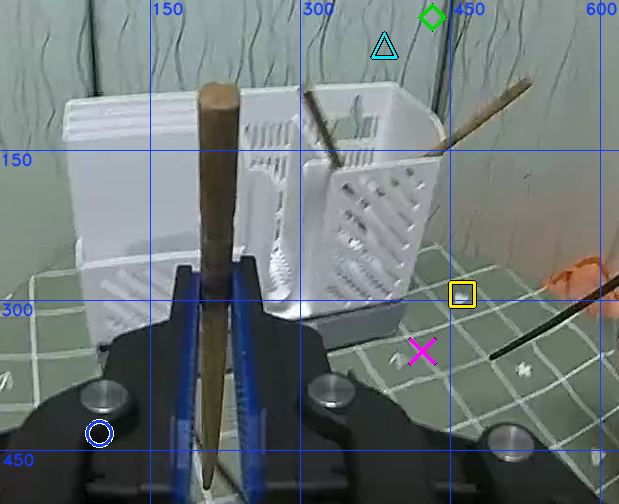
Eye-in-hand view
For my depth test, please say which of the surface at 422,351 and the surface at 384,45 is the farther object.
The surface at 384,45
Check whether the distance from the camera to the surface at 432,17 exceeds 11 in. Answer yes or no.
Yes
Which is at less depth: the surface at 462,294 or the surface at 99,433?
The surface at 99,433
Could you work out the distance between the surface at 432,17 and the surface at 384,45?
Approx. 2.9 in
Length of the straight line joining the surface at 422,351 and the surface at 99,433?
Approx. 16.0 in
